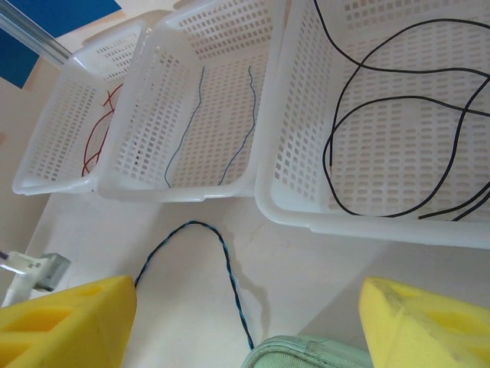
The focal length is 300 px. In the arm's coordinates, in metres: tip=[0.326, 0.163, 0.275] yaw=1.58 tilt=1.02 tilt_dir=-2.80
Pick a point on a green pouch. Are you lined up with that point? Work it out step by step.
Green pouch: at (281, 352)
Spot straight below the gripper: (366, 322)
Gap right in the image ≈ -0.059 m
Gap up in the image ≈ -0.024 m
Image right, in the arm's axes = (cos(yaw), sin(yaw)) = (cos(1.58), sin(1.58)) = (-0.009, 1.000)
Image up, in the arm's axes = (-sin(yaw), cos(yaw)) = (-1.000, -0.009)
Move = gap right × image right + gap up × image up = -0.059 × (-0.009, 1.000) + (-0.024) × (-1.000, -0.009) = (0.025, -0.059) m
Target = tip + move = (0.326, 0.163) + (0.025, -0.059) = (0.351, 0.104) m
Distance to move = √(0.025² + (-0.059)²) = 0.064 m
Lined up (within 0.02 m)? 0.064 ≥ 0.02, so no
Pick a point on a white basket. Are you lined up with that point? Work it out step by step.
White basket: at (393, 146)
Spot straight below the gripper: (366, 322)
Gap right in the image ≈ 0.063 m
Gap up in the image ≈ 0.184 m
Image right, in the arm's axes = (cos(yaw), sin(yaw)) = (cos(1.58), sin(1.58)) = (-0.009, 1.000)
Image up, in the arm's axes = (-sin(yaw), cos(yaw)) = (-1.000, -0.009)
Move = gap right × image right + gap up × image up = 0.063 × (-0.009, 1.000) + 0.184 × (-1.000, -0.009) = (-0.185, 0.061) m
Target = tip + move = (0.326, 0.163) + (-0.185, 0.061) = (0.141, 0.224) m
Distance to move = √((-0.185)² + 0.061²) = 0.195 m
Lined up (within 0.02 m)? 0.195 ≥ 0.02, so no
